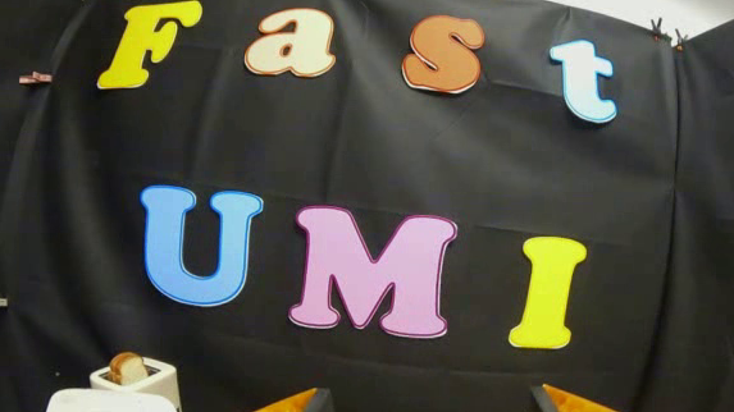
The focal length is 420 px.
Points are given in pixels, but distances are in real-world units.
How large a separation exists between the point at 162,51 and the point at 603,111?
1182mm

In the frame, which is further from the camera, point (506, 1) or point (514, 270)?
point (506, 1)

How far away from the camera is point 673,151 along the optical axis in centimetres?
90.0

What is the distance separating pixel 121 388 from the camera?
2.017 feet

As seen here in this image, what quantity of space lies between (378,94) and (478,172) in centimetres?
31.7

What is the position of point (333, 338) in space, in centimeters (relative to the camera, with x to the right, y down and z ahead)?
(-8.2, 33.5, 87.8)

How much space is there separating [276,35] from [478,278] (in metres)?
0.843

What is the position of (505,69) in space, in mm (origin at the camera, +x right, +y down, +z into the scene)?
(341, -398, 950)

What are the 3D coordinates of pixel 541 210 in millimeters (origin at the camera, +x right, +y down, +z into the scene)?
(401, 11, 889)

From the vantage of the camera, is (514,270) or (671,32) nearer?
(514,270)

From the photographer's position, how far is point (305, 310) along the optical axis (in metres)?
0.891

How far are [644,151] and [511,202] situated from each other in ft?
1.426

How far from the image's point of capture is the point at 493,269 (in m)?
0.875

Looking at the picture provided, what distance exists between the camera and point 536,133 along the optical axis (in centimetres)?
91.8

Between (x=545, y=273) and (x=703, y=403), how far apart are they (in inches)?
22.35

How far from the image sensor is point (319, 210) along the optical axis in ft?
2.996

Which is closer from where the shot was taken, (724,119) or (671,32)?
(724,119)

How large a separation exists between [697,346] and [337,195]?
3.157 feet

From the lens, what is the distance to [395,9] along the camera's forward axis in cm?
98.1

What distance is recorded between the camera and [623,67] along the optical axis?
3.107 ft

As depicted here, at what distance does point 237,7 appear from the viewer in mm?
949
